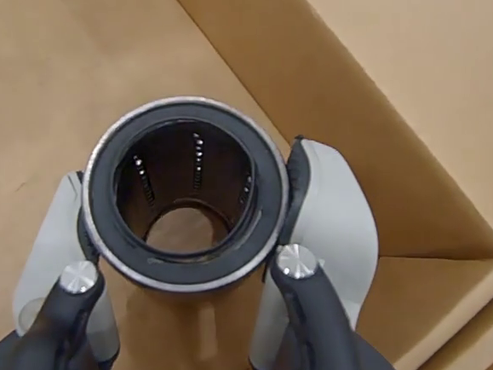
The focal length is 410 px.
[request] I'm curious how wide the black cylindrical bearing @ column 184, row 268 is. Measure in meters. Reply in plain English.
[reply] A gripper closing on the black cylindrical bearing @ column 184, row 268 needs an opening of about 0.052 m.
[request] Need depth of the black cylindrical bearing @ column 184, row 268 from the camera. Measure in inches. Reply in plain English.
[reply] From the lens, the black cylindrical bearing @ column 184, row 268 is about 3.9 in away.
